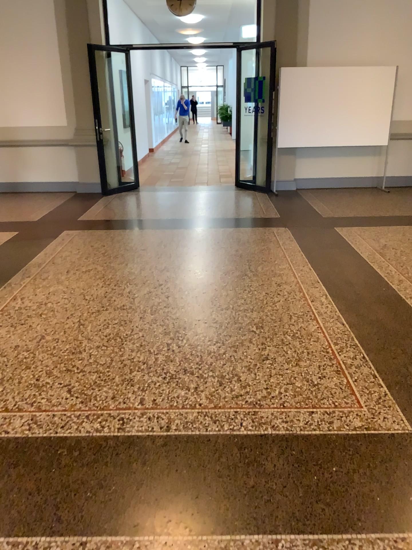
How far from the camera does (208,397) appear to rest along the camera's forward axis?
7.92 ft

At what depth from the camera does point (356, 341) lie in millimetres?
2947

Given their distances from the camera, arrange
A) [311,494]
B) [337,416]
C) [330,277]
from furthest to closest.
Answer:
[330,277] > [337,416] > [311,494]

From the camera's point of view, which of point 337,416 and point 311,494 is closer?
point 311,494

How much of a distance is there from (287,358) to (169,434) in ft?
3.08

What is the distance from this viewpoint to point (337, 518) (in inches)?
67.0

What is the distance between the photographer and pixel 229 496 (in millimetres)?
1805

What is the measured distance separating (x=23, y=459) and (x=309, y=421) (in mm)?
1321

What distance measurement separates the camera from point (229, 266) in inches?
170

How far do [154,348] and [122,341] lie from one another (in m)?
0.24

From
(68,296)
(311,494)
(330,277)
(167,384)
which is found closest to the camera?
(311,494)

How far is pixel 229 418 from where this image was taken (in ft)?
7.37

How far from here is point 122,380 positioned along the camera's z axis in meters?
2.57

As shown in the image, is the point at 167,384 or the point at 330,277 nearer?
the point at 167,384

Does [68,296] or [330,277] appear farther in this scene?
[330,277]

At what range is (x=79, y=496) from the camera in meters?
1.82

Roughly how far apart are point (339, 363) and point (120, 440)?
4.42 feet

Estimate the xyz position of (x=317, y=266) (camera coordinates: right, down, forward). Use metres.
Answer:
(1.05, -0.02, 4.28)

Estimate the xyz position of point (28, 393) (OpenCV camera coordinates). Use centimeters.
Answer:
(-96, 67, 247)

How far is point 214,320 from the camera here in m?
3.28

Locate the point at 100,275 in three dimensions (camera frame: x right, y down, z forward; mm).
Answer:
(-944, 55, 4148)

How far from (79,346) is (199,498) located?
145cm

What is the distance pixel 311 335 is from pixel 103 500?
1734 millimetres
